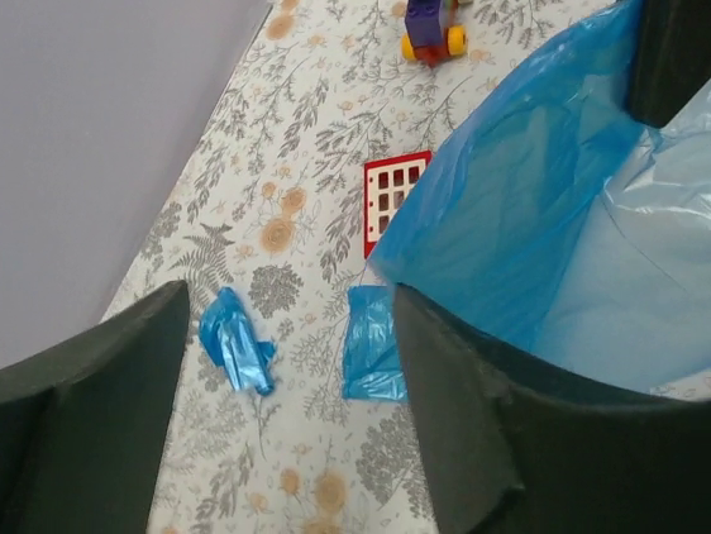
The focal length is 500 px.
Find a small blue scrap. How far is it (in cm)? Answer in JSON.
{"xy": [228, 341], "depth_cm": 48.6}
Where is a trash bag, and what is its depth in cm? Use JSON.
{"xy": [543, 235], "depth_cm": 15.1}
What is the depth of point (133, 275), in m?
0.61
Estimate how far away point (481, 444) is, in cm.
8.0
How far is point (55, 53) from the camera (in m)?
0.50
